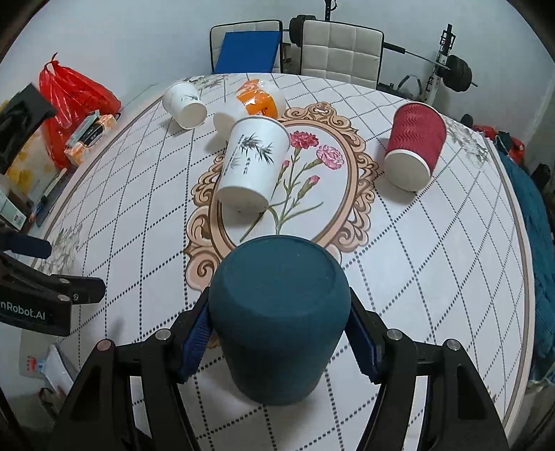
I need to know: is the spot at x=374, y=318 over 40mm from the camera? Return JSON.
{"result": true}
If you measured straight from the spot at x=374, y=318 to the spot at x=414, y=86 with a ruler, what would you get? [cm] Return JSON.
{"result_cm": 231.3}
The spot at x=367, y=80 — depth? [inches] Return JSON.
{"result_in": 33.0}
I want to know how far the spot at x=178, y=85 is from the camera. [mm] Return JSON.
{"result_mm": 309}
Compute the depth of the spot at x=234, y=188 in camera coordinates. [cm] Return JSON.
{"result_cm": 19.2}
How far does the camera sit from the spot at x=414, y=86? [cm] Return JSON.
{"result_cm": 145.8}
